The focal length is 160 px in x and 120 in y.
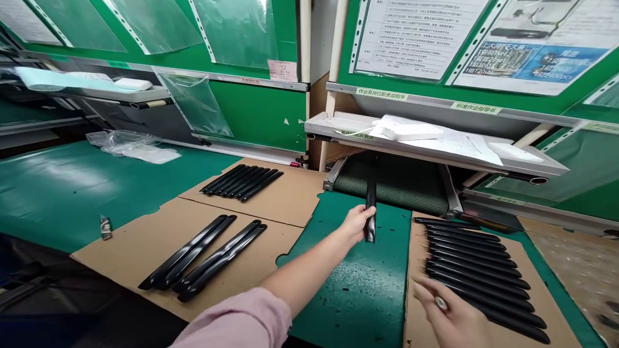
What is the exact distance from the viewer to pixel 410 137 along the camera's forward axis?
35.2 centimetres

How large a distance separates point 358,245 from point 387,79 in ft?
2.05

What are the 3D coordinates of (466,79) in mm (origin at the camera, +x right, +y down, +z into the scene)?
(360, -288, 318)

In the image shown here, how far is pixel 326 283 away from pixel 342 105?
0.71m

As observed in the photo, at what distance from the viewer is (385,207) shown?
0.59 m

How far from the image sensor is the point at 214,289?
0.41 metres

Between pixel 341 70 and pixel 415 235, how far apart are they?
2.304ft

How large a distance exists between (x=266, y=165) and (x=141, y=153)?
0.64 metres

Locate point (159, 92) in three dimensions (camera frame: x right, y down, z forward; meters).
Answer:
(-0.589, -0.432, 0.727)

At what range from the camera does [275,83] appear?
0.53 m

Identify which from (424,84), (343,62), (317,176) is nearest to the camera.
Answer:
(424,84)

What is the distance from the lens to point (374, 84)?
41.4 cm

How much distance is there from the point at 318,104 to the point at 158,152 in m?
0.89

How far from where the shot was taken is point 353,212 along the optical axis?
1.294 ft

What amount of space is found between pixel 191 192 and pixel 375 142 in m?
0.71

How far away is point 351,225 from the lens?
35.3cm

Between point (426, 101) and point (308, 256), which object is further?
point (426, 101)

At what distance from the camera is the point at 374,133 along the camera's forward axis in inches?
15.29

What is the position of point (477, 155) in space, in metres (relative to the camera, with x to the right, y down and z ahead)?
(0.379, -0.056, 0.310)

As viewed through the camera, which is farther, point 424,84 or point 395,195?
point 395,195

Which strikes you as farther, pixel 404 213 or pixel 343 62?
pixel 404 213

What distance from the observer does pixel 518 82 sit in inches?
11.04

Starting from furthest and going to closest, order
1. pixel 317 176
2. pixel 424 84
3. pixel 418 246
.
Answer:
pixel 317 176 → pixel 418 246 → pixel 424 84
